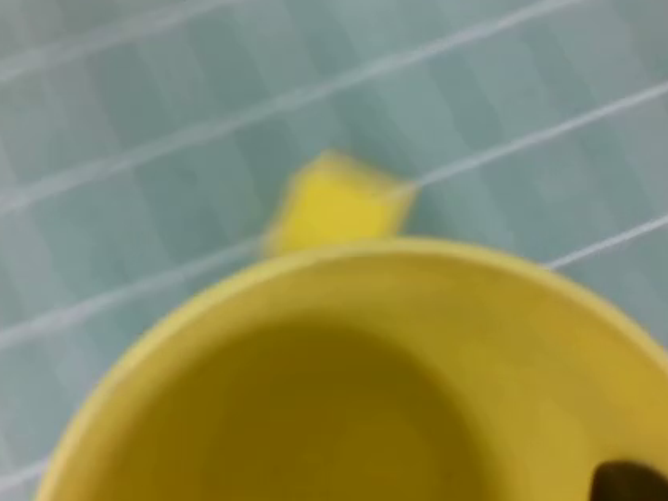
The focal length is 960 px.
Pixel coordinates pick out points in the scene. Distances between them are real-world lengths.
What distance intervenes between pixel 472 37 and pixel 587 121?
57mm

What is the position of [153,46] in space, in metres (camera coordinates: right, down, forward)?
(-0.070, -0.079, 0.371)

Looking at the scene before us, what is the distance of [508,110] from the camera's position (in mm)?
383

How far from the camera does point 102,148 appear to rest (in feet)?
1.181

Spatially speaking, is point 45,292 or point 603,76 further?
point 603,76

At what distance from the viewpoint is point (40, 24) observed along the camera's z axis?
0.367 metres

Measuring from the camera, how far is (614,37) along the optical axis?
39.6 centimetres

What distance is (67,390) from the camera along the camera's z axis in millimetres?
339

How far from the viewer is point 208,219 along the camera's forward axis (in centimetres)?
35.9

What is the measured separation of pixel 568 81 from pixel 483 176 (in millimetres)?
54

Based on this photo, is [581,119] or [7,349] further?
[581,119]

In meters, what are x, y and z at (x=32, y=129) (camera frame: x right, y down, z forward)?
(-0.114, -0.046, 0.358)

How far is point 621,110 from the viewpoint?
0.389 meters

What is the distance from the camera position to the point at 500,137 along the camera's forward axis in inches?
14.96

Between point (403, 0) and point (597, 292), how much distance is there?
0.138 m

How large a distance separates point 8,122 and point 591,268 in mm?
228

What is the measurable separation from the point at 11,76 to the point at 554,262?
218mm

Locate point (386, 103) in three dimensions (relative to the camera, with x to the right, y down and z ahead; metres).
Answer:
(0.020, -0.057, 0.377)

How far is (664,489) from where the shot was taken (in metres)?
0.106

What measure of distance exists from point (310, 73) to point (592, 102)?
112 mm
